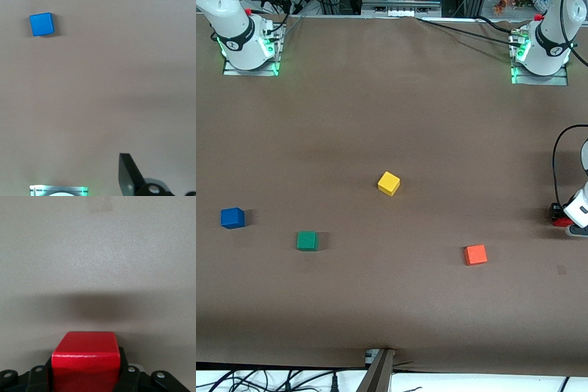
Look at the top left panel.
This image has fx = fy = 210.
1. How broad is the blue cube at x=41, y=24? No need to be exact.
approx. 55 millimetres
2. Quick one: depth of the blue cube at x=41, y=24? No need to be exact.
approx. 515 millimetres
